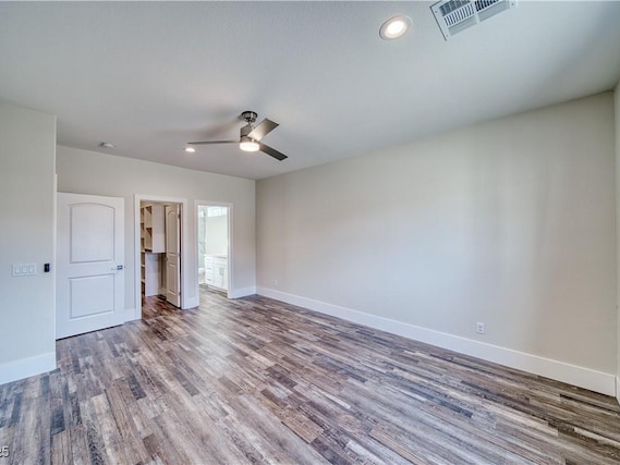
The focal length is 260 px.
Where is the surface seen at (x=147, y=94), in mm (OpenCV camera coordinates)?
(-1492, -1263, 2283)

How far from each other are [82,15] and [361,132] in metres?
2.71

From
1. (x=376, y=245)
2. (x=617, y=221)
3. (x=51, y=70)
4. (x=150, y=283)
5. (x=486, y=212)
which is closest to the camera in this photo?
(x=51, y=70)

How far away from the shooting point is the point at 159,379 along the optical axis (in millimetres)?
2535

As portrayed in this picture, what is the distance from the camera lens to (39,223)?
2.58 m

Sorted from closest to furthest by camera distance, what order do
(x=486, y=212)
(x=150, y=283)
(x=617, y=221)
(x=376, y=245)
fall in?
(x=617, y=221), (x=486, y=212), (x=376, y=245), (x=150, y=283)

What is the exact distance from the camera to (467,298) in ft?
10.6

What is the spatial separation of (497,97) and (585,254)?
5.58 feet

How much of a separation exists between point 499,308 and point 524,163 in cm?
160

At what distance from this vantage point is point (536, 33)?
1768mm

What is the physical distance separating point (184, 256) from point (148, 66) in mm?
3684

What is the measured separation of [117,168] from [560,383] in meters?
6.31

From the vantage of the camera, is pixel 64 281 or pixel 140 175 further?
pixel 140 175

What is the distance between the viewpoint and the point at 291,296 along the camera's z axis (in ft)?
17.5

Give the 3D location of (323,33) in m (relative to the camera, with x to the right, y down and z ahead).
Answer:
(0.08, -1.28, 1.67)

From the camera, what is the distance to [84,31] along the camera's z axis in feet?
5.11

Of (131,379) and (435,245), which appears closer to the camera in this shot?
(131,379)

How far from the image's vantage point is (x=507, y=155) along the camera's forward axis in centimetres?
298

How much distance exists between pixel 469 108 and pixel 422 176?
3.25 feet

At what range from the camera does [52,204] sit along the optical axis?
105 inches

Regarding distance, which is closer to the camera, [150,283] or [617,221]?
[617,221]

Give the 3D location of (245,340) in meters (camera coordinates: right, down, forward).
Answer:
(-0.90, 1.49, 3.53)

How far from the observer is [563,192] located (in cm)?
270
